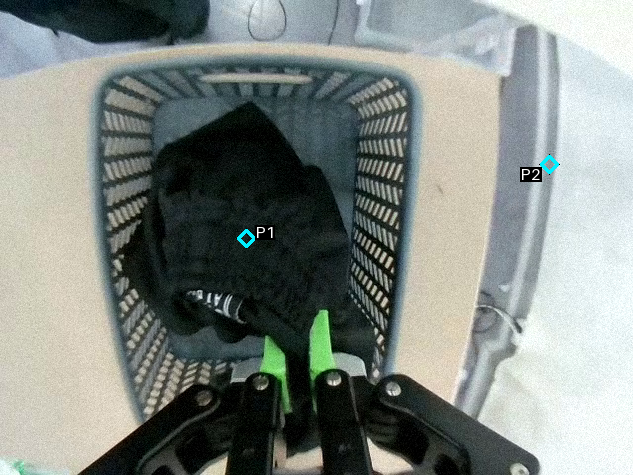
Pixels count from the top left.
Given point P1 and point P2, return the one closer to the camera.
Point P1
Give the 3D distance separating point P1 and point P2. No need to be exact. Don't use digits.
One hundred sixty-four centimetres
